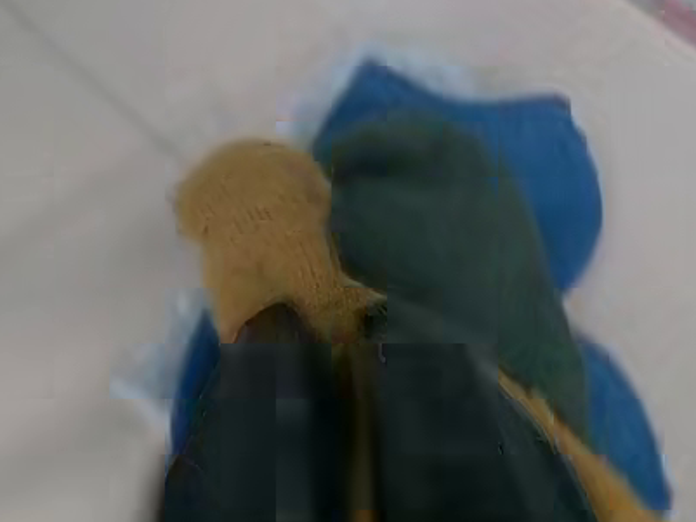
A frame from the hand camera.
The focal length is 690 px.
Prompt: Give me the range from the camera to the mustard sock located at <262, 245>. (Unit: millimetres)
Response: Approx. 98 mm

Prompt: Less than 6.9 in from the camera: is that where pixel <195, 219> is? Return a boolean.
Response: True

